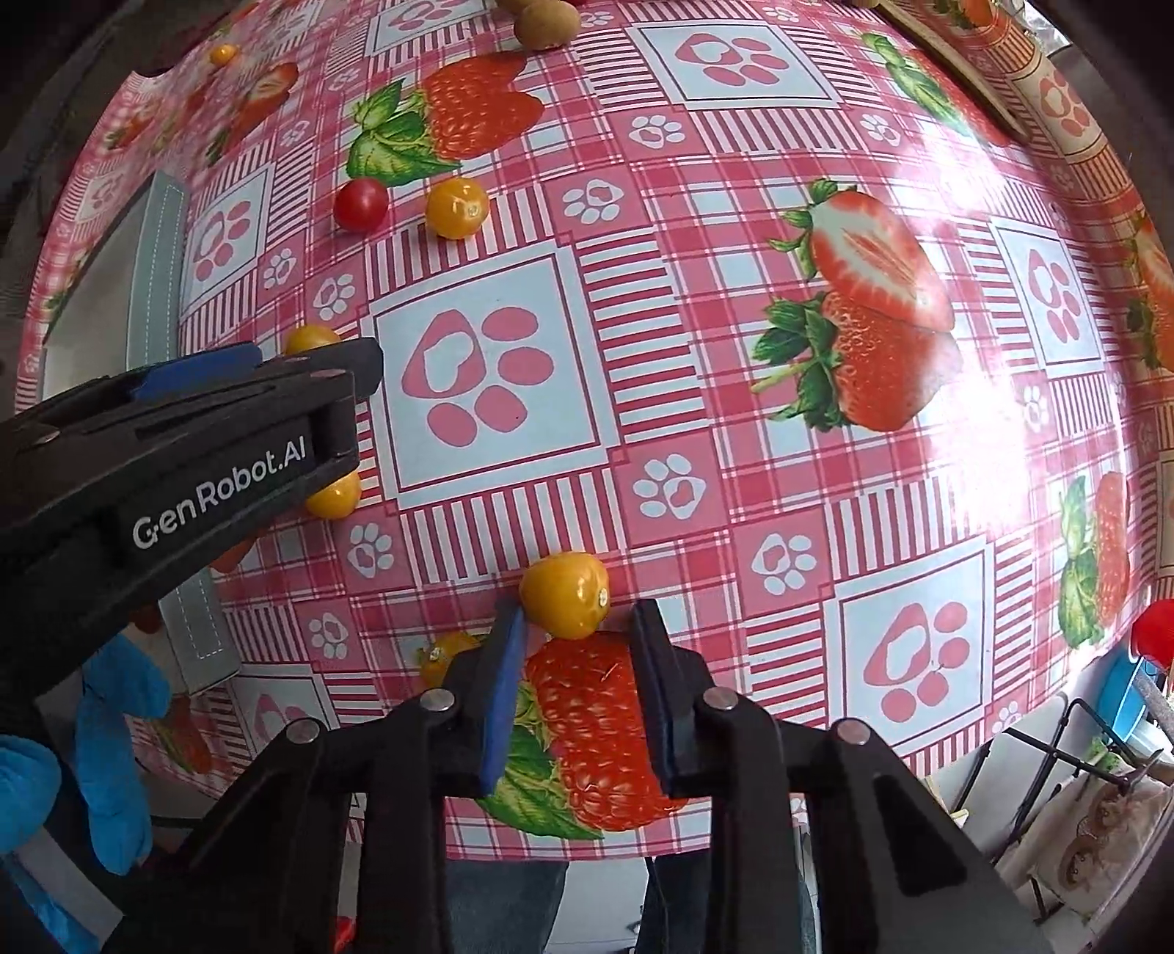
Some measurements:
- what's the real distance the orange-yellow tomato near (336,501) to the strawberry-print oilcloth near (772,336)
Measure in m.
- Approx. 0.14 metres
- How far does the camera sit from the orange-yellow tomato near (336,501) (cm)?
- Approx. 13 centimetres
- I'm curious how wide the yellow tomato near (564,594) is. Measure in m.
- Approx. 0.02 metres
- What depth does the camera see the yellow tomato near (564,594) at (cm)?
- Approx. 11 centimetres
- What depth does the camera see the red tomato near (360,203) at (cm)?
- Approx. 12 centimetres
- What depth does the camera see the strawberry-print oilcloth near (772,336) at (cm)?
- Approx. 12 centimetres
